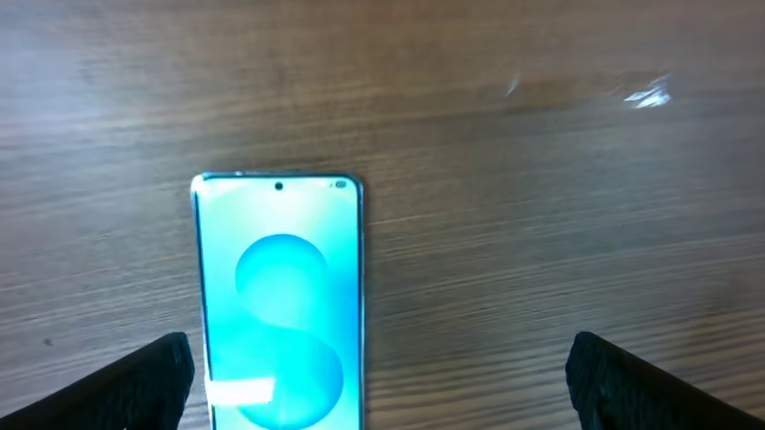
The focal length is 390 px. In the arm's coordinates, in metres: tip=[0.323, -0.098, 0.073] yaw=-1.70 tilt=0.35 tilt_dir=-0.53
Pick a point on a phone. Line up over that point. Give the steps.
Phone: pixel (280, 221)
Going straight down, the gripper lands at: (355, 267)
Offset right in the image ≈ -0.032 m
Offset up in the image ≈ 0.021 m
Image right, in the arm's axes = (cos(yaw), sin(yaw)) = (cos(-1.70), sin(-1.70)) = (-0.129, -0.992)
Image up, in the arm's axes = (-sin(yaw), cos(yaw)) = (0.992, -0.129)
Move = offset right × image right + offset up × image up = -0.032 × (-0.129, -0.992) + 0.021 × (0.992, -0.129) = (0.025, 0.029) m
New position = tip + move = (0.323, -0.098) + (0.025, 0.029) = (0.348, -0.069) m
Length of the move = √(0.025² + 0.029²) = 0.038 m
Lined up before moving (within 0.02 m)? 0.038 ≥ 0.02, so no
